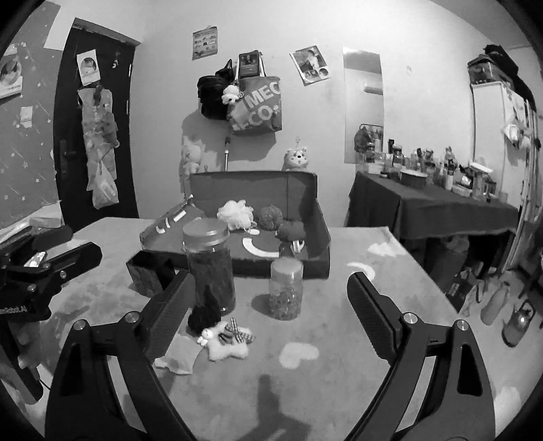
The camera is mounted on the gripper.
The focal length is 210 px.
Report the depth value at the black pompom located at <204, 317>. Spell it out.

two hundred twenty-six millimetres

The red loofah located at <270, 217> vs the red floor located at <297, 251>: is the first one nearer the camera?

no

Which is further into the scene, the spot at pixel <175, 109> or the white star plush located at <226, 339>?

the spot at pixel <175, 109>

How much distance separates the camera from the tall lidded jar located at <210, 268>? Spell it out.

two hundred thirty-five millimetres

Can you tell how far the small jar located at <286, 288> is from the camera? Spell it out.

two hundred forty-two millimetres

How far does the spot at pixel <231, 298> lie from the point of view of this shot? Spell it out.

two hundred sixty-nine millimetres

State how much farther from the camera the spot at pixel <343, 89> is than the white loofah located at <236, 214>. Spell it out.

six hundred eighty-five millimetres

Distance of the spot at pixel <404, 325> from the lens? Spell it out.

sixty millimetres

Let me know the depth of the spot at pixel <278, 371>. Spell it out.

one hundred eighty-one millimetres

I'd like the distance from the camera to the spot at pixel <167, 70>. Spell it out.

one thousand two hundred thirty-three millimetres

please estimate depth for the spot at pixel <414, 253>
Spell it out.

one thousand sixty-two millimetres

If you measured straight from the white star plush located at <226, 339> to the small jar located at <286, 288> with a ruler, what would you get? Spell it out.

ninety-six millimetres

